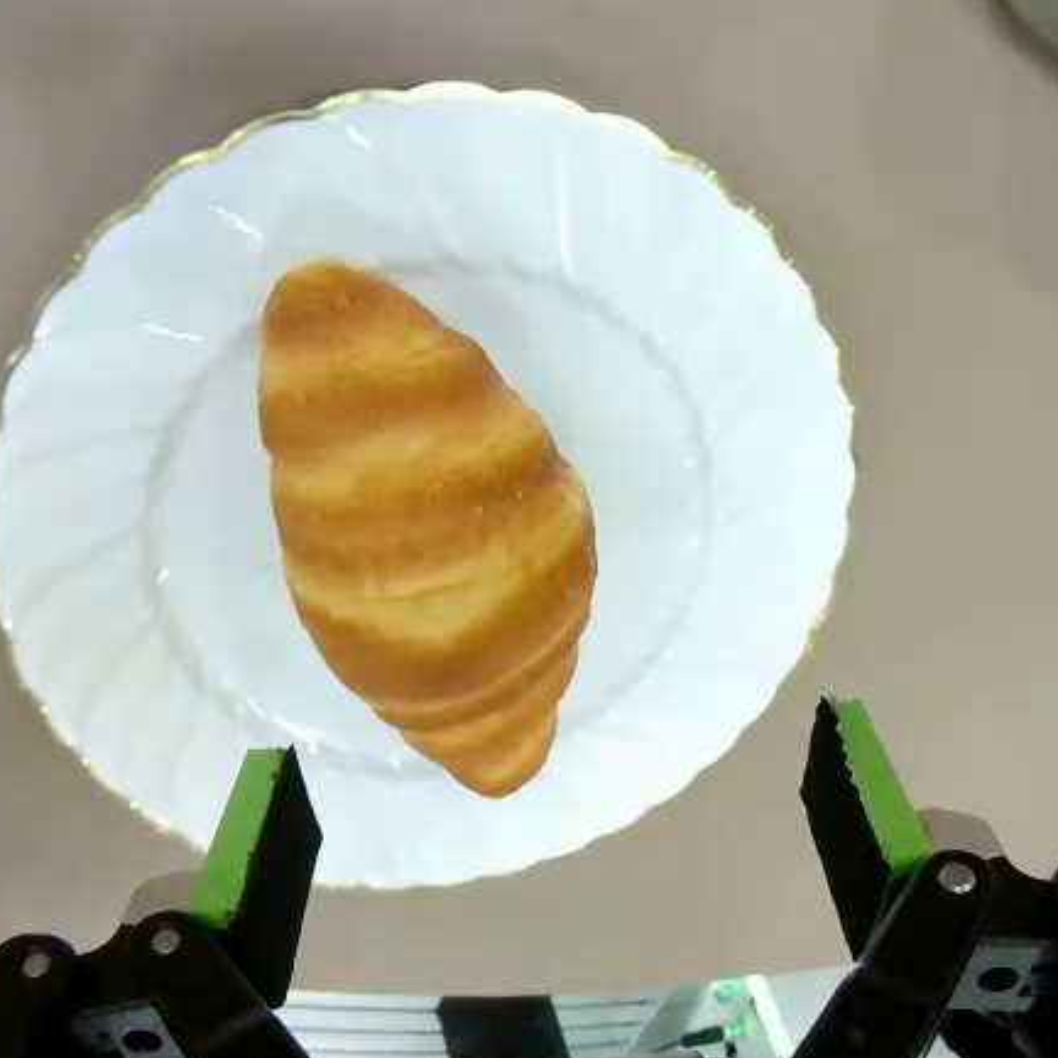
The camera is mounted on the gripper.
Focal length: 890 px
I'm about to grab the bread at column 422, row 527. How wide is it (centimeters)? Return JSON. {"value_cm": 6.9}
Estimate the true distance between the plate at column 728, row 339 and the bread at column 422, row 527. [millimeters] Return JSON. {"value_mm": 90}
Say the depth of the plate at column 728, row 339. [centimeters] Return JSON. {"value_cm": 20.7}
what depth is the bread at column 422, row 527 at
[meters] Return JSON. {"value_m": 0.174}
